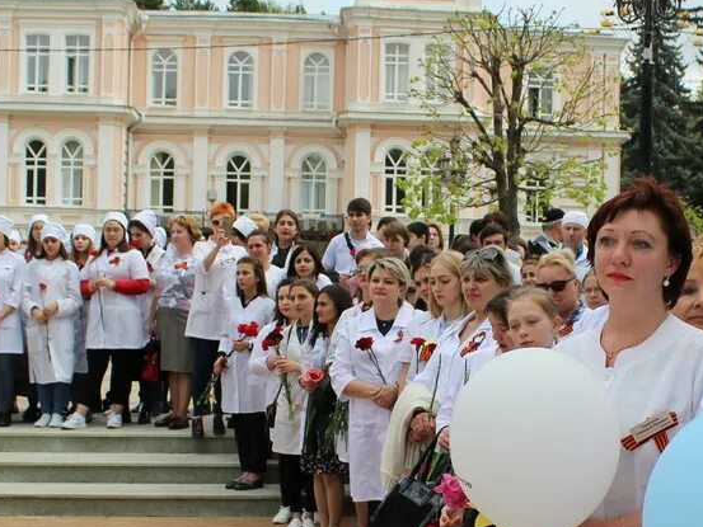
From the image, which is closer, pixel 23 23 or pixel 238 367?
pixel 238 367

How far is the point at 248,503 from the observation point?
1077 centimetres

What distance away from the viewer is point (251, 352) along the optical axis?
10.5 meters

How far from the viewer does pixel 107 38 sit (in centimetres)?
5671

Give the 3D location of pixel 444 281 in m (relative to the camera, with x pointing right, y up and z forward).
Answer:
(0.58, -0.11, 7.19)

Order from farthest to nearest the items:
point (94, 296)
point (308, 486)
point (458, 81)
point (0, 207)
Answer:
point (0, 207), point (458, 81), point (94, 296), point (308, 486)

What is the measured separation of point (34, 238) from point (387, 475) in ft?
25.4

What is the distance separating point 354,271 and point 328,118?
150 ft

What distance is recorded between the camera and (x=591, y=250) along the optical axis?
3.85 m

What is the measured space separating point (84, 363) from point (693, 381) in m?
10.3

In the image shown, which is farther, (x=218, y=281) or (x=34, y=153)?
(x=34, y=153)

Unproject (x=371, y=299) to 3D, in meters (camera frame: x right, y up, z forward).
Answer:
(0.15, -0.27, 8.52)

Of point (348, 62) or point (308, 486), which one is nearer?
point (308, 486)

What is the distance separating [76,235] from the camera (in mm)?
13336

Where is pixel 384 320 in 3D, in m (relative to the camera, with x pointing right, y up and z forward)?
(0.25, -0.43, 8.53)

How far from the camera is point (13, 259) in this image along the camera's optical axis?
1310 cm

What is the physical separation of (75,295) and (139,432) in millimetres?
1655

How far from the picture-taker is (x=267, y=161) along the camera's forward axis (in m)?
58.0

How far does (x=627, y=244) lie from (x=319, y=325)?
20.2 feet

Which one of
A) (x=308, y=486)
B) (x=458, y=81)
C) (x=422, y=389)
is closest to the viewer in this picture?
(x=422, y=389)

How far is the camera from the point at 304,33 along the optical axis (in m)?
57.6

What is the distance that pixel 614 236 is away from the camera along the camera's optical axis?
12.0 feet

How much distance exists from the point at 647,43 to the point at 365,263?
6370 millimetres
